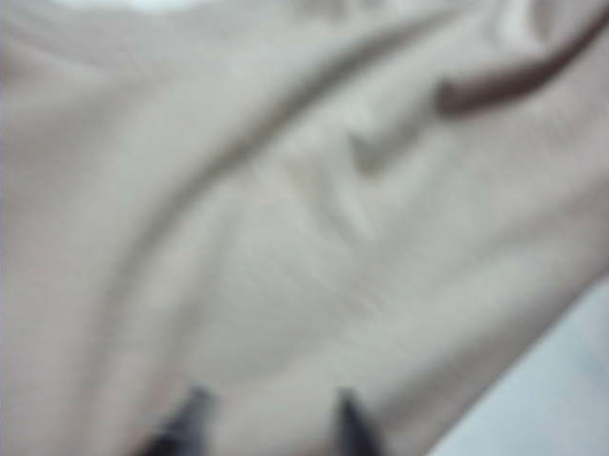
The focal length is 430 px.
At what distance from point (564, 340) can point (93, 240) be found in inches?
9.67

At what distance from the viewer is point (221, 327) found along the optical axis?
7.03 inches

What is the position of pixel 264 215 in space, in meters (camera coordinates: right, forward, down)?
(-0.018, 0.196, -0.006)

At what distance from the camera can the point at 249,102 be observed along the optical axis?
0.673 feet

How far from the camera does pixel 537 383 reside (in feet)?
0.756

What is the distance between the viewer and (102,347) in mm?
158

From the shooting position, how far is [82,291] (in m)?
0.158

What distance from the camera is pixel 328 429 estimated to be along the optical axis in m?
0.184

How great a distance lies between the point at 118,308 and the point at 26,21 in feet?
0.388

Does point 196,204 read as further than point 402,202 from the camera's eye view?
No

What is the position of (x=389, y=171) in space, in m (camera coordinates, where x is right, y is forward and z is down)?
(0.045, 0.227, -0.030)

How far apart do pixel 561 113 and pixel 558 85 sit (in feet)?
0.059

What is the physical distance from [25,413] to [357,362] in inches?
4.95

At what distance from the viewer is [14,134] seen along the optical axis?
0.516ft

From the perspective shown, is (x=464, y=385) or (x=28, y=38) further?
(x=464, y=385)

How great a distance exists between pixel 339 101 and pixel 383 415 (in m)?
0.153

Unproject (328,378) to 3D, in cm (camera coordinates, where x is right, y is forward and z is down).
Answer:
(1.0, 18.9, 6.6)

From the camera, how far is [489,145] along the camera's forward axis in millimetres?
255

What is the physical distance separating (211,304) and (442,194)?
136 mm

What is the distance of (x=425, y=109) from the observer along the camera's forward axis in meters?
0.246

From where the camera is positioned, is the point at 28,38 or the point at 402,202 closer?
the point at 28,38
